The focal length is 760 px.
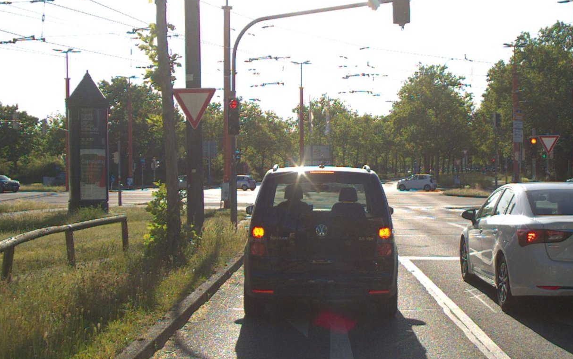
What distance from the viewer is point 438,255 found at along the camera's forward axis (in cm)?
1494

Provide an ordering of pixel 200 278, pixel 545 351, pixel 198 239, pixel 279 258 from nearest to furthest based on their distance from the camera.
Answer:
1. pixel 545 351
2. pixel 279 258
3. pixel 200 278
4. pixel 198 239

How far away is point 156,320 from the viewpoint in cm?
746

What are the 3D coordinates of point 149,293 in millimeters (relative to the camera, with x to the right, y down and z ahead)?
(-1549, 1232, 8787)

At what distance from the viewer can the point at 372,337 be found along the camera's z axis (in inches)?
291

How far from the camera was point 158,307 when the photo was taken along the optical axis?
8.21m

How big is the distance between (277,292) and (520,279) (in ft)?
8.99

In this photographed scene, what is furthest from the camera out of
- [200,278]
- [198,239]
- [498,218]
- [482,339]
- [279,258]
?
[198,239]

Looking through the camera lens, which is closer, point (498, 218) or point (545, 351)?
point (545, 351)

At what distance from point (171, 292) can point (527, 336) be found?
4079 millimetres

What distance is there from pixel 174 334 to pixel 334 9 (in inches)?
457

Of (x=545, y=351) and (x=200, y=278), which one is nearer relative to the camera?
(x=545, y=351)

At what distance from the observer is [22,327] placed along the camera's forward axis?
6553mm

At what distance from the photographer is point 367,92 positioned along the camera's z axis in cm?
3624

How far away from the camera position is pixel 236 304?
9.22 metres

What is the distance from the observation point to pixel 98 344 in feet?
20.8

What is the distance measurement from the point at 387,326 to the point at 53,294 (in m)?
3.44

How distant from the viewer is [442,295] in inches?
383

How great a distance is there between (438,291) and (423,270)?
7.77ft

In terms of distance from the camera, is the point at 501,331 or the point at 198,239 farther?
the point at 198,239

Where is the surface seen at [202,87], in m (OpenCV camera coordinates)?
(-1.60, -1.65, 14.57)

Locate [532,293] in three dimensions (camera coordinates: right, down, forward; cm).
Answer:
(270, 120, 826)

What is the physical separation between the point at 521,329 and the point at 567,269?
2.73 ft
